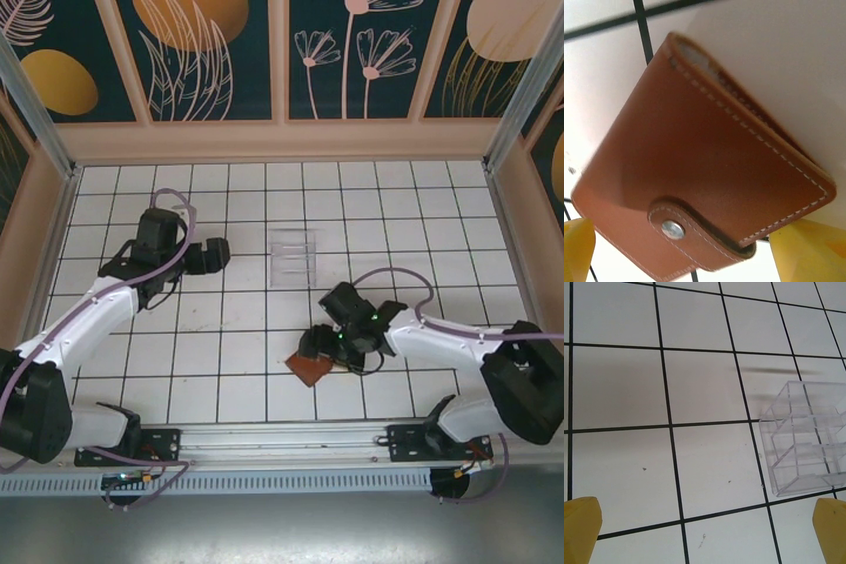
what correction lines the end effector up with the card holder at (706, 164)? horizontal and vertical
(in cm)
right 0.7 and up 3.5

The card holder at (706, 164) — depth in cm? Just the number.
7.1

